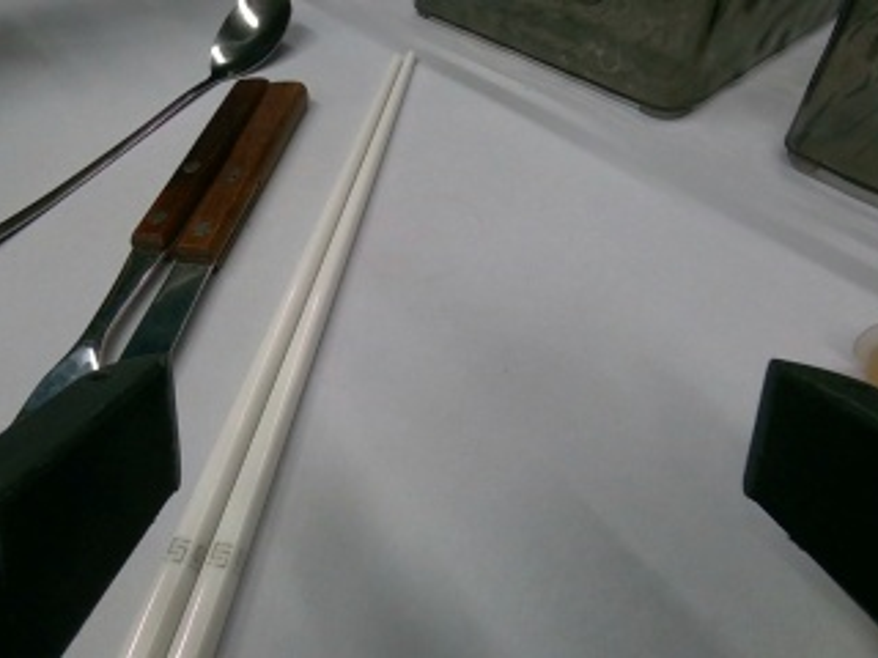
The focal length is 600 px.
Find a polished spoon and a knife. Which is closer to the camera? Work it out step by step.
Polished spoon: at (248, 37), depth ≈ 26.7 cm
Knife: at (209, 234), depth ≈ 18.6 cm
Compare the depths: 18.6 < 26.7
Closer to the camera: knife
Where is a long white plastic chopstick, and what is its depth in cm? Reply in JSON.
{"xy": [201, 629], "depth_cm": 11.8}
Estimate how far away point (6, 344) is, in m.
0.180
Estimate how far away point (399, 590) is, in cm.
11.9
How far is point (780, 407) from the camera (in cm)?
8.0
